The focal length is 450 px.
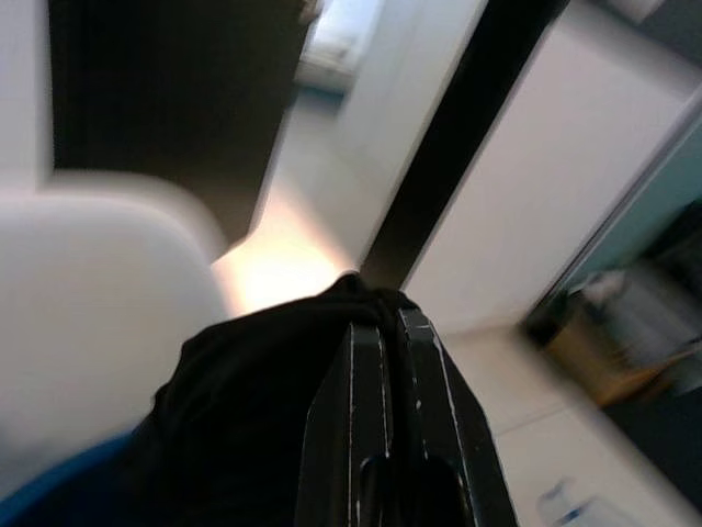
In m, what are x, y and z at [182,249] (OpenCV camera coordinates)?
(-0.139, -0.012, 0.370)

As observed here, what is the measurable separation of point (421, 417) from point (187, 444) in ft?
0.269

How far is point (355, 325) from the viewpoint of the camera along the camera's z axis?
95 millimetres

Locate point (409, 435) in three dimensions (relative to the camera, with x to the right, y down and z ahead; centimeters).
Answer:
(0.9, 2.7, 7.0)

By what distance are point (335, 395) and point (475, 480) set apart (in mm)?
26

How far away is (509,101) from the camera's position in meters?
0.922

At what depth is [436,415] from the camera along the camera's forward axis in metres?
0.071

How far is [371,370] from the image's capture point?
0.080m

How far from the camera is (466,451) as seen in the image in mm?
67

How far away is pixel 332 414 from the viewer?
7.3 centimetres

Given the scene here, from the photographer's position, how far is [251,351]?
119 millimetres

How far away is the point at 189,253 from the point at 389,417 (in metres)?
0.334

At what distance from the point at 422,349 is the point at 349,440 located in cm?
2.4

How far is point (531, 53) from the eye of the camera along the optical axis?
0.899m

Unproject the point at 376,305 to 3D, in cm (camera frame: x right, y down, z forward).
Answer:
(0.6, 1.0, 10.4)

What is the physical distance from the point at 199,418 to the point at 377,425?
71 millimetres

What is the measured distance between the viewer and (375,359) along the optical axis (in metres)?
0.083
